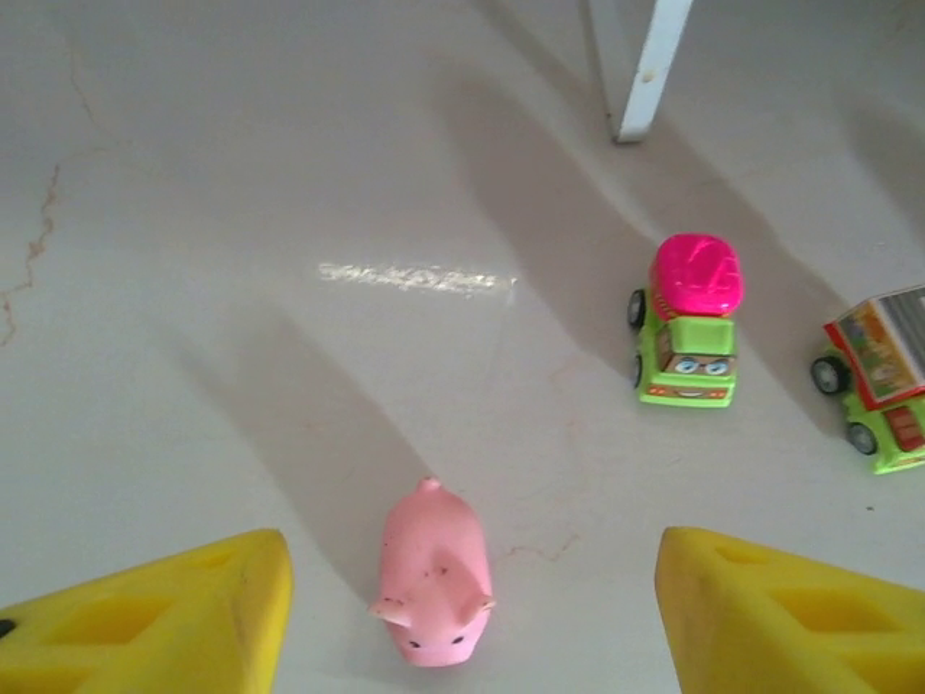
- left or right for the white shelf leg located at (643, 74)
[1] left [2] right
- [2]
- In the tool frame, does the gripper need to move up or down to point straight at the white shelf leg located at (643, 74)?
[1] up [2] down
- [1]
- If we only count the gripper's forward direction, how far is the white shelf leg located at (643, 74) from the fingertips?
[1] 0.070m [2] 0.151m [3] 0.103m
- [2]
